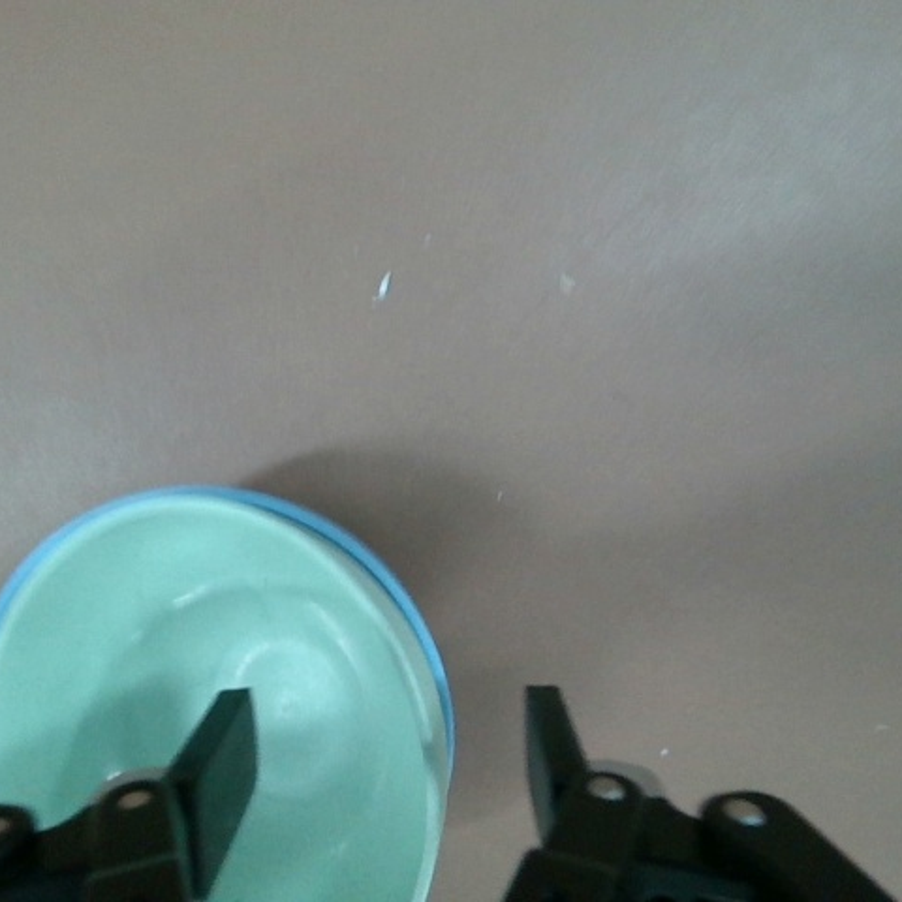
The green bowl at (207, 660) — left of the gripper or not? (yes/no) Yes.
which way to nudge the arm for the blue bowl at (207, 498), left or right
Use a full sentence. The lateral correction needed for the blue bowl at (207, 498) is to the left.
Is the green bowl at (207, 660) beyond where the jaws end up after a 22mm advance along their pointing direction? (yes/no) Yes.
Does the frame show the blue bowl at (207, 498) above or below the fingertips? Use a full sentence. The blue bowl at (207, 498) appears above the fingertips in the frame.
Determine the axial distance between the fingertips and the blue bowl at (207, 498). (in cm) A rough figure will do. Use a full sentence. The gripper's remaining advance to be level with the blue bowl at (207, 498) is 2cm.
